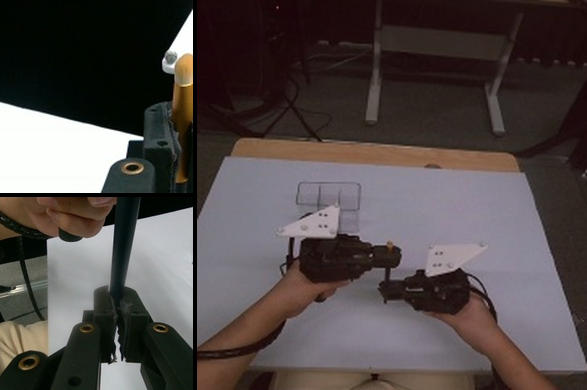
Relative to the camera, the surface at (65,46) sits at a depth of 127 centimeters.
Of the orange pen at (184,118) and the surface at (129,57), the camera is farther from the surface at (129,57).
The difference in camera distance, the surface at (63,79) minus the surface at (137,29), is 19 centimeters.
The distance of the orange pen at (184,118) from the surface at (105,66) is about 115 centimeters.
Subtracting the depth of the surface at (24,177) from that of the surface at (81,146) gives 8 centimeters.
The distance from the camera to the surface at (105,66) comes out to 123 centimeters.
